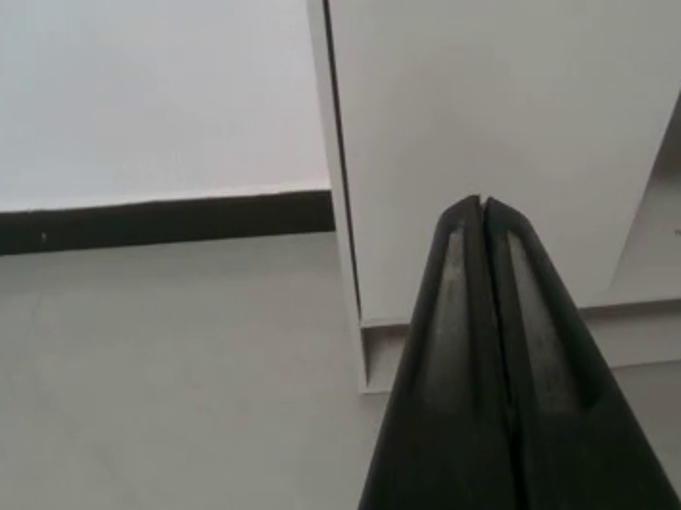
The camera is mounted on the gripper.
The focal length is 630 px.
How far apart are the spot at pixel (125, 171) and the spot at pixel (444, 81) in real space, point to point?
They're about 42.9 centimetres apart.
How far apart are the spot at pixel (198, 346) and the spot at pixel (267, 135) in real space, point to point?
They're about 22.8 centimetres apart.
How far apart are the spot at pixel (384, 359) and the spot at pixel (380, 52) in real space, point to point?
They're about 35.1 centimetres apart.
Tell me how far into the scene the spot at pixel (365, 206) sits, measured from the camera.
41.9 centimetres from the camera.
For this image, determine the depth of the spot at pixel (444, 81).
I'd estimate 35.3 centimetres.
How far into the scene is the spot at pixel (267, 135), counting from the camera?
Looks like 65.3 centimetres.
